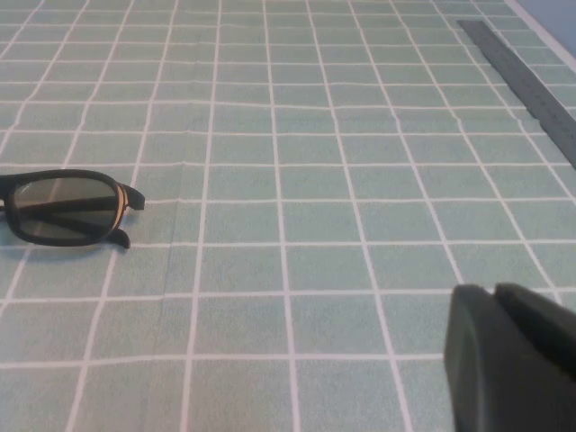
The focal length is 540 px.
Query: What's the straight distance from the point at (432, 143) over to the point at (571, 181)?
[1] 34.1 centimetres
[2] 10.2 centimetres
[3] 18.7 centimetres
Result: [2] 10.2 centimetres
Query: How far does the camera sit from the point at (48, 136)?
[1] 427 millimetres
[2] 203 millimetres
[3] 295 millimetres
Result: [1] 427 millimetres
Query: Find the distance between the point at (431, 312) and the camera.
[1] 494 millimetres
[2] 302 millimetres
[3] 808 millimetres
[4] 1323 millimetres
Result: [2] 302 millimetres
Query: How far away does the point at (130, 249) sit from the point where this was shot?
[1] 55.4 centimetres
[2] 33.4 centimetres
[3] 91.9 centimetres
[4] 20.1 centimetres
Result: [2] 33.4 centimetres
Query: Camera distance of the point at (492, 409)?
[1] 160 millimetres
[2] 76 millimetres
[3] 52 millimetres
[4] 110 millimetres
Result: [2] 76 millimetres
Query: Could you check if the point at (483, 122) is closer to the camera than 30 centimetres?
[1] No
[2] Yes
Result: [1] No
